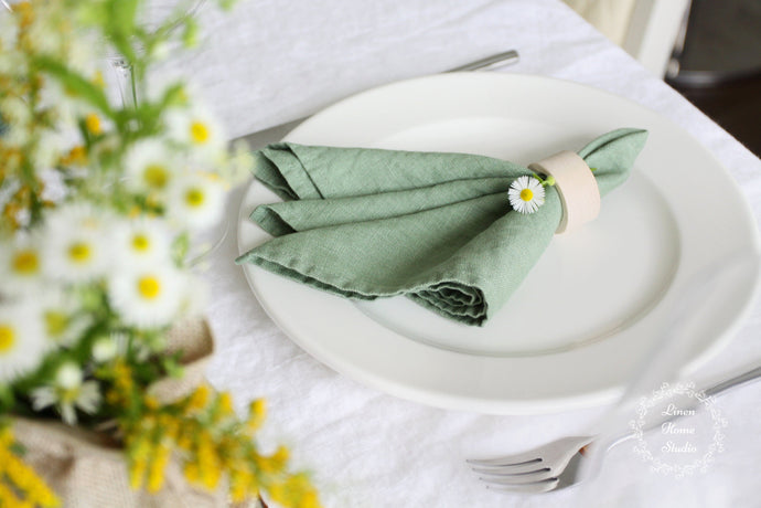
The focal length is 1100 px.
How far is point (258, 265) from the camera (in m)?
0.53
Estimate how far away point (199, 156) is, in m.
0.34
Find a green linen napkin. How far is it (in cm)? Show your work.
Pixel: (411, 222)
Edge pixels: (253, 219), (626, 176)
Span in pixels = sqrt((626 - 253)^2 + (219 - 176)^2) = 375 px
Physical span ≈ 18.7 cm
Depth = focal length * physical span / span in pixels = 1100 * 18.7 / 375 = 54.9 cm
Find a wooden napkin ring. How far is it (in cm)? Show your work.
Pixel: (571, 188)
Edge pixels: (558, 154), (586, 222)
Span in pixels = sqrt((586 - 558)^2 + (222 - 154)^2) = 74 px
Physical span ≈ 3.7 cm
Depth = focal length * physical span / span in pixels = 1100 * 3.7 / 74 = 55.0 cm
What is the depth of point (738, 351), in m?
0.52
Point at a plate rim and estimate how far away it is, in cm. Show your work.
Pixel: (475, 400)
Edge pixels: (264, 303), (758, 250)
Span in pixels = sqrt((758 - 264)^2 + (303 - 250)^2) = 497 px
Physical span ≈ 21.5 cm
Depth = focal length * physical span / span in pixels = 1100 * 21.5 / 497 = 47.6 cm
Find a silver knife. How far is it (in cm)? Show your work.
Pixel: (291, 125)
Edge pixels: (238, 138), (516, 54)
Span in pixels = sqrt((516 - 238)^2 + (138 - 54)^2) = 290 px
Physical span ≈ 16.7 cm
Depth = focal length * physical span / span in pixels = 1100 * 16.7 / 290 = 63.3 cm
